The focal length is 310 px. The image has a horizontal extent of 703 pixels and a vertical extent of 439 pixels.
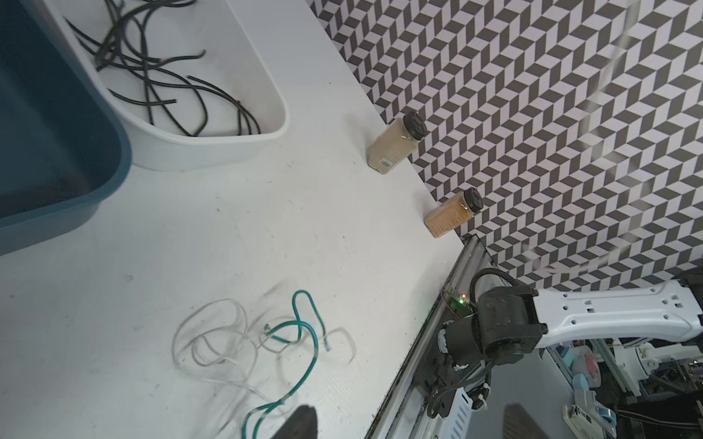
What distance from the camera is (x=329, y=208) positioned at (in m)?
0.460

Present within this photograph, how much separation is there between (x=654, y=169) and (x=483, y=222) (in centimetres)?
30.3

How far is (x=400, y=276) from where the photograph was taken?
1.589 ft

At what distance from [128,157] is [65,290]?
3.91 inches

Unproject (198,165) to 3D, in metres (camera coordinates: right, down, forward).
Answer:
(-0.150, -0.048, 0.350)

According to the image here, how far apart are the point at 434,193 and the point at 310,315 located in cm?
43.4

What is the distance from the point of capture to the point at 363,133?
62.2 cm

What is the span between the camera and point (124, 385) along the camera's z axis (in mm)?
245

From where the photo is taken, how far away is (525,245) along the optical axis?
611mm

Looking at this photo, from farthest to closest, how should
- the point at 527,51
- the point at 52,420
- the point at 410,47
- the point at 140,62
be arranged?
the point at 410,47, the point at 527,51, the point at 140,62, the point at 52,420

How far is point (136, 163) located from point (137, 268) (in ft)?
0.310

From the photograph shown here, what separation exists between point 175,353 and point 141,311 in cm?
4.1

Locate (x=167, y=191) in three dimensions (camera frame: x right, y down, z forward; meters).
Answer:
(-0.171, -0.022, 0.334)

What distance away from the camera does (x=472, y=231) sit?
66.3 cm

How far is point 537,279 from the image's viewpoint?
62.0cm

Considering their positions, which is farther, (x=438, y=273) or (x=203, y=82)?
(x=438, y=273)

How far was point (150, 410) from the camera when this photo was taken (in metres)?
0.245

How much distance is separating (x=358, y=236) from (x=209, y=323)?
0.230 m

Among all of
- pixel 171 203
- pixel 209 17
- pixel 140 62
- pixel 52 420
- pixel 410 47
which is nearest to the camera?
pixel 52 420

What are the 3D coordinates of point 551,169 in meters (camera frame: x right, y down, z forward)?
(0.380, -0.090, 0.540)

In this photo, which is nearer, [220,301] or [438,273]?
[220,301]

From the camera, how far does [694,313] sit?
0.297 m

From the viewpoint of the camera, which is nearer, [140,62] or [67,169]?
[67,169]
